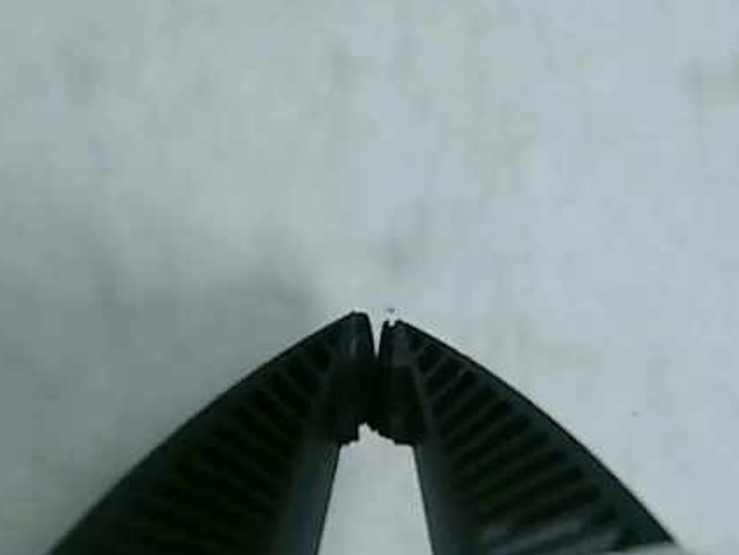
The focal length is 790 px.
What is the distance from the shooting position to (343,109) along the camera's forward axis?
0.164m

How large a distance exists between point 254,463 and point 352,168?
8.0 centimetres

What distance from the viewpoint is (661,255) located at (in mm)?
182

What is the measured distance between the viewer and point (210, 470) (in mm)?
96

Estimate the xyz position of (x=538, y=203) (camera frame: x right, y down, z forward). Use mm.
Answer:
(38, -17, 175)

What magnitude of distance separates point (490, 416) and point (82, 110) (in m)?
0.099

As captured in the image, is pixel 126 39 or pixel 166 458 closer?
pixel 166 458

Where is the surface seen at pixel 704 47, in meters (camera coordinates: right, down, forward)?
(0.081, -0.055, 0.182)

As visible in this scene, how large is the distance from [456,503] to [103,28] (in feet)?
0.371

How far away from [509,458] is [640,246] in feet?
0.328

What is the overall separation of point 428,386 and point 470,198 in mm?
68

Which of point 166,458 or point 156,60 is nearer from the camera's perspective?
point 166,458

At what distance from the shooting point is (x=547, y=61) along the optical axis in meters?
0.174

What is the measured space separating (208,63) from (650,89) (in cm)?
10.0

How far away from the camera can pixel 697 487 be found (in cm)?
18.6

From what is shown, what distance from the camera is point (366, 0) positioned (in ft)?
0.543

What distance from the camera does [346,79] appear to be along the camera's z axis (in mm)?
164

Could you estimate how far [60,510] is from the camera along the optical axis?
0.502 feet

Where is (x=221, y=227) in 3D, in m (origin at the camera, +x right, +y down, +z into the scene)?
(-0.029, -0.010, 0.159)

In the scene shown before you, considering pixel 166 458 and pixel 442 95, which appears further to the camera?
pixel 442 95

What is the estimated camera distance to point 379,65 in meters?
0.166
